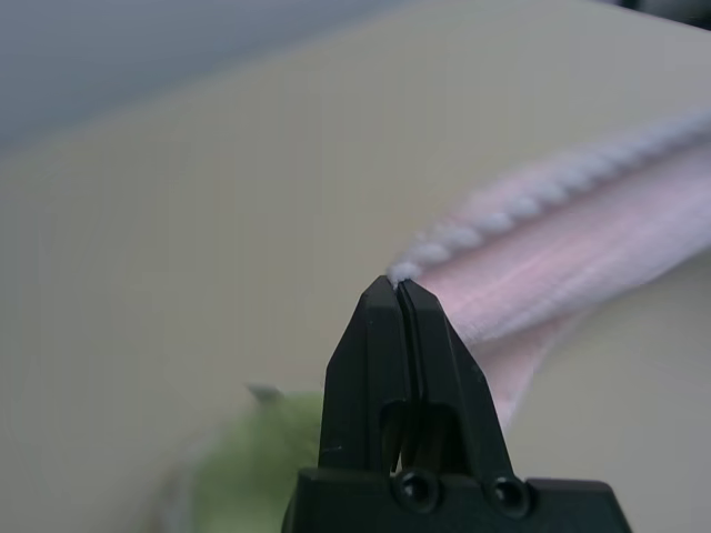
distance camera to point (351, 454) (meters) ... 0.071
